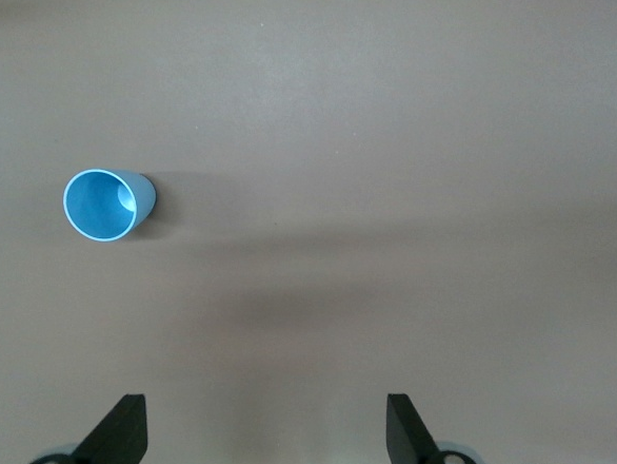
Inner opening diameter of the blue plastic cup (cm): 7.1cm
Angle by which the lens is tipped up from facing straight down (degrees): 14°
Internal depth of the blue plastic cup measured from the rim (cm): 8.9cm
